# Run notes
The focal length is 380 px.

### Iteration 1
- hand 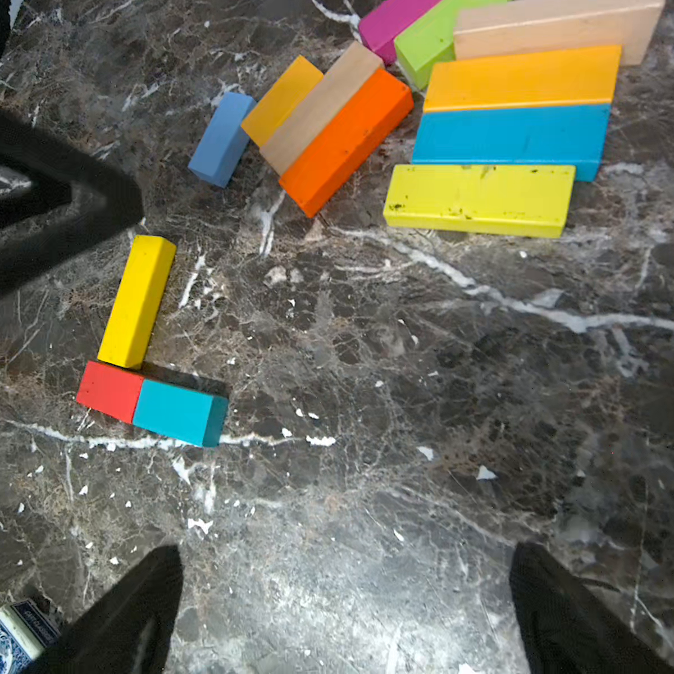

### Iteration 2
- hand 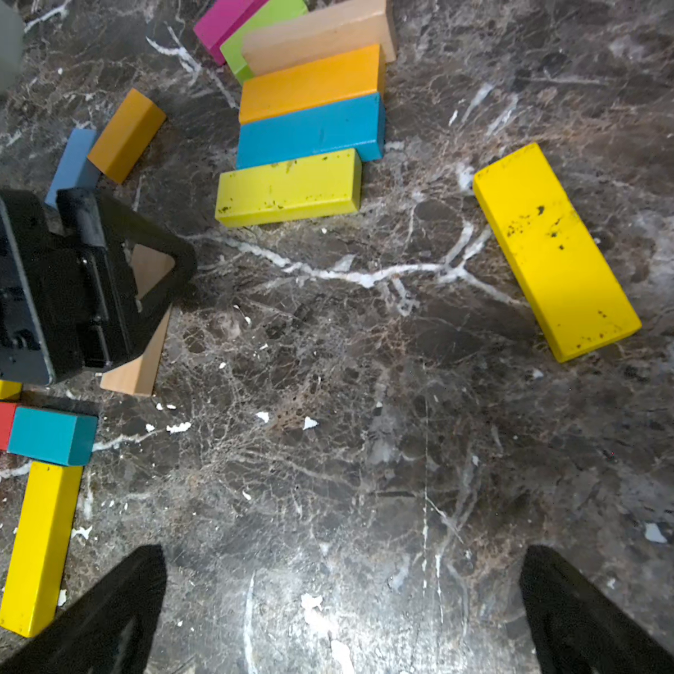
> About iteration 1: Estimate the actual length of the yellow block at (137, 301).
9.0 cm
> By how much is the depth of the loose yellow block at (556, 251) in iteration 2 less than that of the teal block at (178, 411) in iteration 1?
7.2 cm
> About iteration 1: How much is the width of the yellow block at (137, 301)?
3.3 cm
